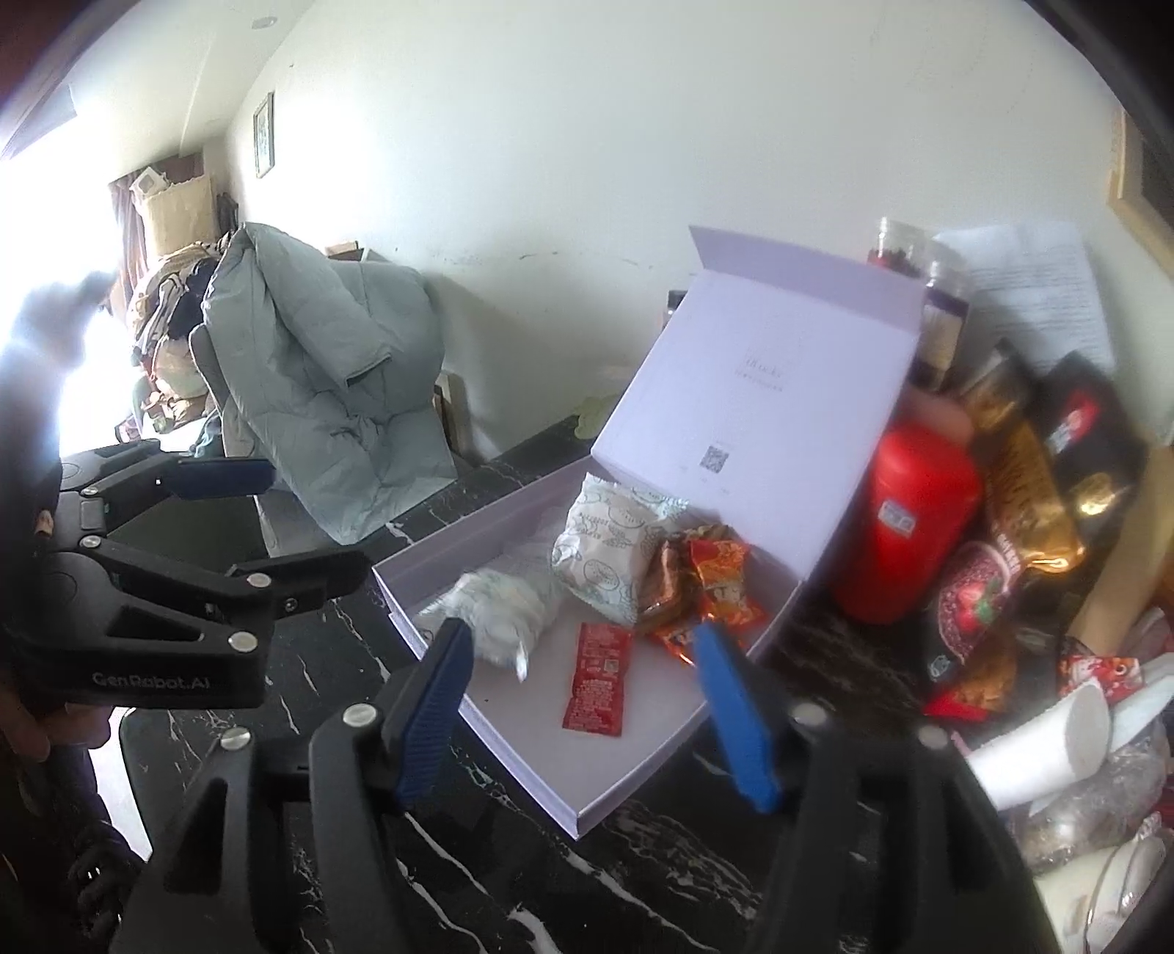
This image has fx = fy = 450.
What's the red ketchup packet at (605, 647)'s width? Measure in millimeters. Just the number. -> 33
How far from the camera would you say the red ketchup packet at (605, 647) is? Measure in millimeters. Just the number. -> 300
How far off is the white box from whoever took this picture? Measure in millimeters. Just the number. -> 336
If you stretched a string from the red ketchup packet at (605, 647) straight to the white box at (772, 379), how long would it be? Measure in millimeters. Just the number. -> 247
